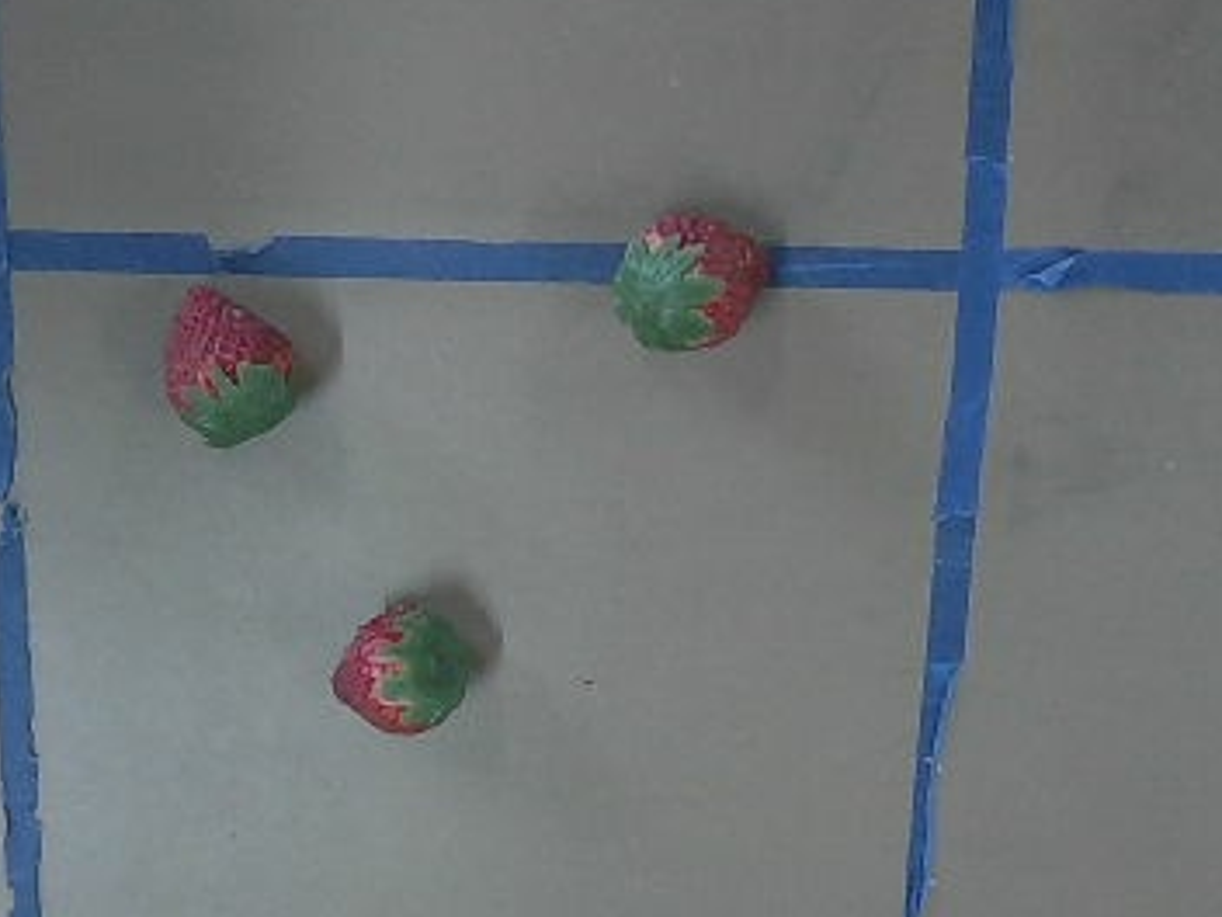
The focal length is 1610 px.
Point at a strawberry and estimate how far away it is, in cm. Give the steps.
Location: (689, 279)
Edge pixels: (657, 346), (719, 222)
Size in pixels = √((719 − 657)² + (346 − 222)²) = 139 px
Physical size ≈ 3.2 cm
Distance from the camera = focal length × physical size ÷ size in pixels = 1610 × 3.2 ÷ 139 = 37.1 cm
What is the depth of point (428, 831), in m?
0.430
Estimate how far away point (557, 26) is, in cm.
38.0
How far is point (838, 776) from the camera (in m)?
0.423
